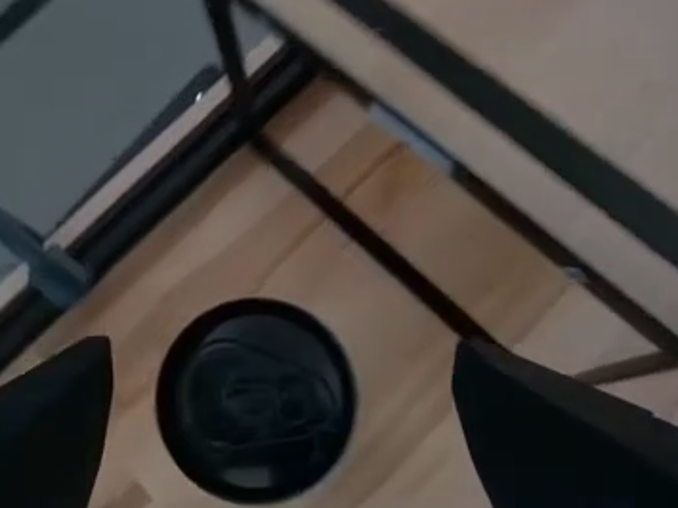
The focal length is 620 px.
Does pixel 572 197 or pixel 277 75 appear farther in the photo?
pixel 277 75

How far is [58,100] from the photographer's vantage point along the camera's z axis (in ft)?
4.29

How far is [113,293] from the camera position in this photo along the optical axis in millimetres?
329

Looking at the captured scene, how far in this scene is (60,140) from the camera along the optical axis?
1281mm

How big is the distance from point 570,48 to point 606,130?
28 millimetres

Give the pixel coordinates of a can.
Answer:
(254, 400)

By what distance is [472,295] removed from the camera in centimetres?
32.8

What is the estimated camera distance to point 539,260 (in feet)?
1.09

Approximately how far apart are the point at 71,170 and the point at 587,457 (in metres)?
1.34

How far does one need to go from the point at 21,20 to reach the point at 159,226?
133.7cm

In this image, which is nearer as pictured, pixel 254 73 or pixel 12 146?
pixel 254 73

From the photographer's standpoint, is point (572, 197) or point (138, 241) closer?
point (572, 197)

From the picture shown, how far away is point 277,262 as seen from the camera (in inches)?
13.13

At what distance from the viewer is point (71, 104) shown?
4.284 ft

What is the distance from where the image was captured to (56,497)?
7.5cm

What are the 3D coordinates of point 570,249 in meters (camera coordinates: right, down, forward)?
(0.062, -0.001, 0.181)

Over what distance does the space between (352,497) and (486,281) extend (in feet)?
0.42

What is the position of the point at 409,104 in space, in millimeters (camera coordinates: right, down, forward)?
(20, -46, 195)
